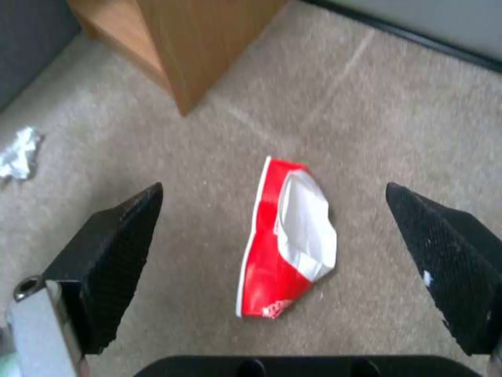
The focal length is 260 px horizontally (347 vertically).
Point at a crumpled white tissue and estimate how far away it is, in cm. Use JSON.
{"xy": [19, 153], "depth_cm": 51.9}
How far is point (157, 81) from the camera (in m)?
0.49
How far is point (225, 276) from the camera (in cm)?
32.7
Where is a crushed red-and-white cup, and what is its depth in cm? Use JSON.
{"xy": [284, 241], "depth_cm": 25.9}
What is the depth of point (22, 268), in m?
0.39
